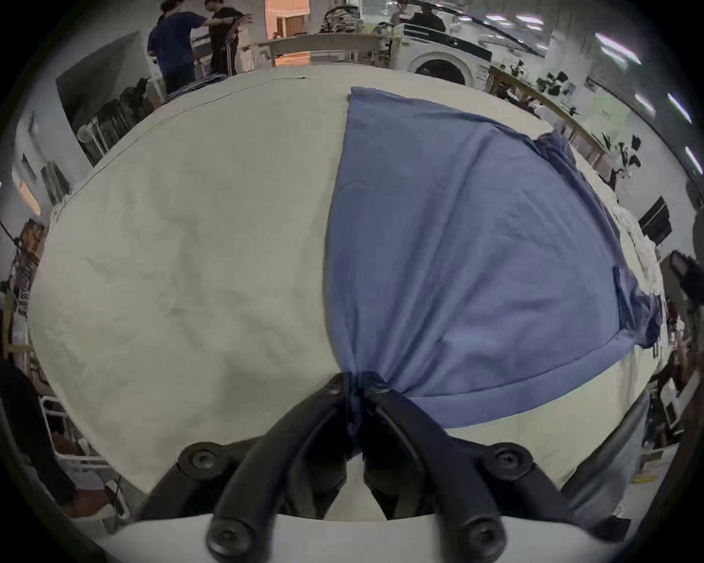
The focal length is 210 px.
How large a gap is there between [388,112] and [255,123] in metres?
0.187

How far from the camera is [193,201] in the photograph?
0.154m

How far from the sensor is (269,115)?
0.223 m

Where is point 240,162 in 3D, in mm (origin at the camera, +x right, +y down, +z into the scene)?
(-115, -122, 173)

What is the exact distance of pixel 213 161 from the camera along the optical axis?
173mm

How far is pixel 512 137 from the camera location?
0.252 meters

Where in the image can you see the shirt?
(477, 248)

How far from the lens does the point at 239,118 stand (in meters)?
0.221

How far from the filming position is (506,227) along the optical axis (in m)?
0.181

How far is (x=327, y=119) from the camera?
8.63 inches

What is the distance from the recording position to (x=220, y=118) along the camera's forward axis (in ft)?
0.745

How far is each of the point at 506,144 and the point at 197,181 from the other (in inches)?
16.00

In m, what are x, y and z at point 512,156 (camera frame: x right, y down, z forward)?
(0.228, -0.178, 0.205)
